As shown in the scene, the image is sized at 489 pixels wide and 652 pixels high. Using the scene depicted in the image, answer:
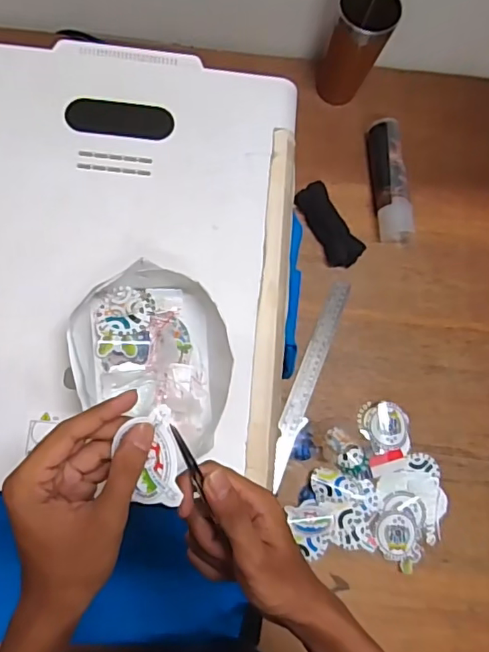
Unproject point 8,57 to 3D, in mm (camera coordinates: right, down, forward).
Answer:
(-274, -309, 617)

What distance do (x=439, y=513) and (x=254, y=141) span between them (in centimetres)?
53.3

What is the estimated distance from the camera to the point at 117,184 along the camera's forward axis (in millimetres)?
592

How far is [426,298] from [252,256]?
12.96 inches

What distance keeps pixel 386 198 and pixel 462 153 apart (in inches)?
6.17

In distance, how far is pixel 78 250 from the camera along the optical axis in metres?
0.562

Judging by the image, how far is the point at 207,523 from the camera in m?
0.358

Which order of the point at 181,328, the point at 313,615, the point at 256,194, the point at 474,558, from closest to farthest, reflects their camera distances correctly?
the point at 313,615 < the point at 181,328 < the point at 256,194 < the point at 474,558

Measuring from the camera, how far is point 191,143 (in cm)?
61.5

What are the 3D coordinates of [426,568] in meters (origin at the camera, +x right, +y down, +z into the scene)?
(0.242, 0.324, 0.695)

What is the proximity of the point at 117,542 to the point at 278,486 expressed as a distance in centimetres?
39.2

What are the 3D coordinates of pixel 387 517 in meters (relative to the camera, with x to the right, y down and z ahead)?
(0.190, 0.256, 0.697)

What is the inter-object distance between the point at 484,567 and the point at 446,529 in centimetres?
6.7

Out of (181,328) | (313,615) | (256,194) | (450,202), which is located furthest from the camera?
(450,202)

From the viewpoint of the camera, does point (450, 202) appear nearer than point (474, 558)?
No

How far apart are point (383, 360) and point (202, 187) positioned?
36.0 cm

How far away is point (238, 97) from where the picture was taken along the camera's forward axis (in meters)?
0.640

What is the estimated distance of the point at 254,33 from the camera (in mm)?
866

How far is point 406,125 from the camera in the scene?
86.6cm

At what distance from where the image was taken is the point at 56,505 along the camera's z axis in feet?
0.995

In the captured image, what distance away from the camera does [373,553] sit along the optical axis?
68.5cm

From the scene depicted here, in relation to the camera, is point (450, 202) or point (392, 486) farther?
point (450, 202)
